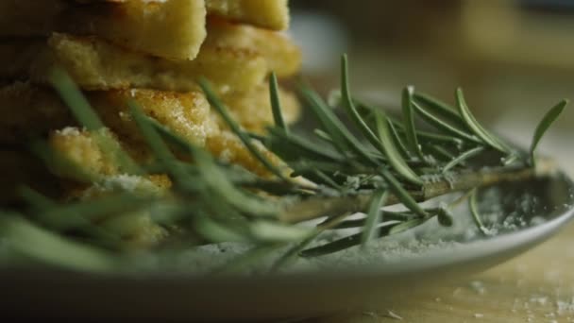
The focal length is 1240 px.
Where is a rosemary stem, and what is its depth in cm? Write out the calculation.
Position in the image: (420, 195)
Endpoints: (278, 216), (556, 165)
Span in the image = √((556 - 278)² + (216 - 165)²) = 283 px
Real span ≈ 6.5 cm
Distance from the camera = focal length · real span / span in the image = 1240 · 6.5 / 283 = 28.5 cm
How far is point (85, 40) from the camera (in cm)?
28.5
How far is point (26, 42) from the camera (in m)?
0.296
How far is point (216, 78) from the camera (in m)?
0.309
